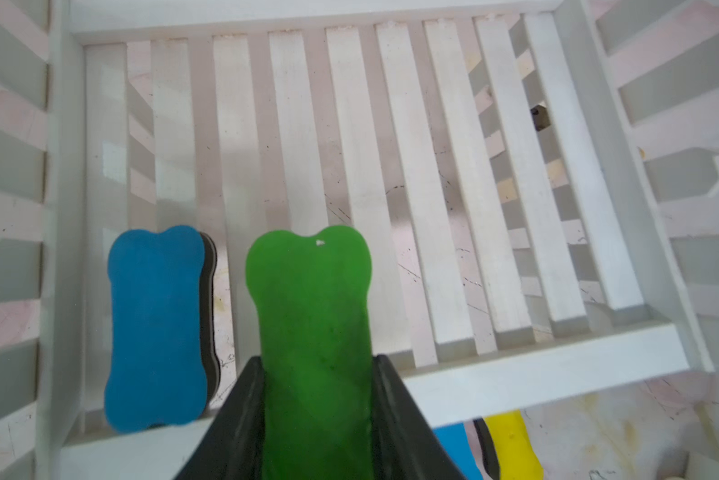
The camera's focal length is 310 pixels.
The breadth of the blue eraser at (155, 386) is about 33 mm.
